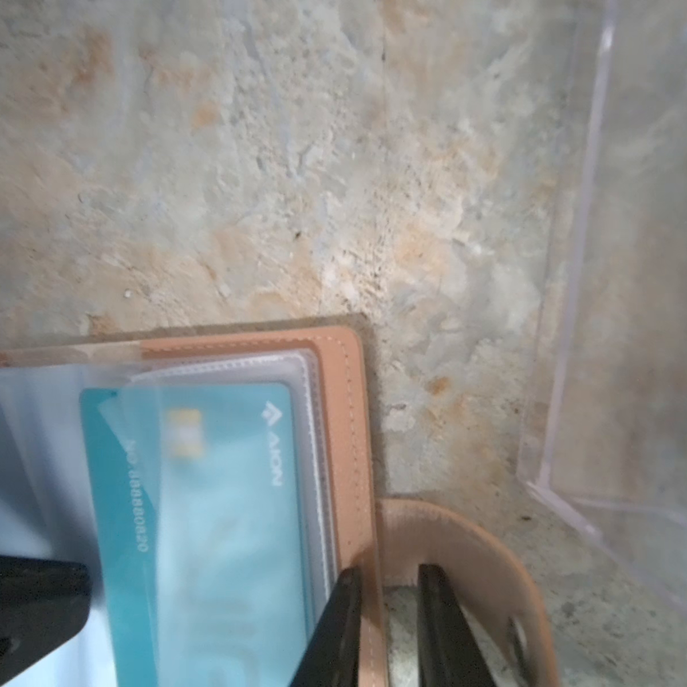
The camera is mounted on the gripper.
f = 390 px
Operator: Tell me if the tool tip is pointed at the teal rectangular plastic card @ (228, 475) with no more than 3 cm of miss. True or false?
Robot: False.
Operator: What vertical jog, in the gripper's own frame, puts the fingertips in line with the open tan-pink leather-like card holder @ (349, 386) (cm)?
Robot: 4.1 cm up.
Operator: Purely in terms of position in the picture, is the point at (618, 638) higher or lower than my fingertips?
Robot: Lower.
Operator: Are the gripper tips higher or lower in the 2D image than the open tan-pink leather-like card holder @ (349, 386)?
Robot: Lower.
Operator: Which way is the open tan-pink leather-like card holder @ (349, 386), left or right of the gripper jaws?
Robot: Left.
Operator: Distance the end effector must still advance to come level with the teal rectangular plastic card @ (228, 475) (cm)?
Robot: 1.4 cm.
